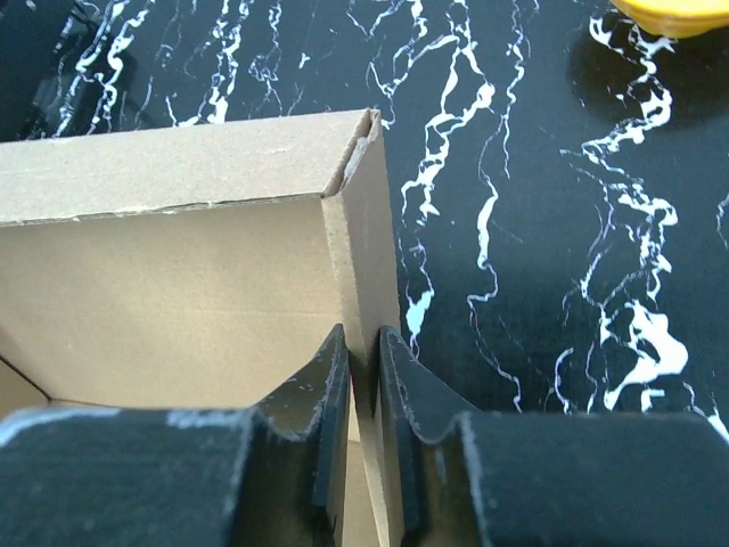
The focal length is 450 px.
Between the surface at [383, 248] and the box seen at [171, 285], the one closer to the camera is the surface at [383, 248].
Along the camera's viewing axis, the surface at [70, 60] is 472 mm out.
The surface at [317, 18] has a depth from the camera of 388 mm.
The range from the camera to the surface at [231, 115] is 373 mm.
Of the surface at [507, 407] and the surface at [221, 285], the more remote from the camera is the surface at [507, 407].
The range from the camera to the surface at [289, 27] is 393 mm.
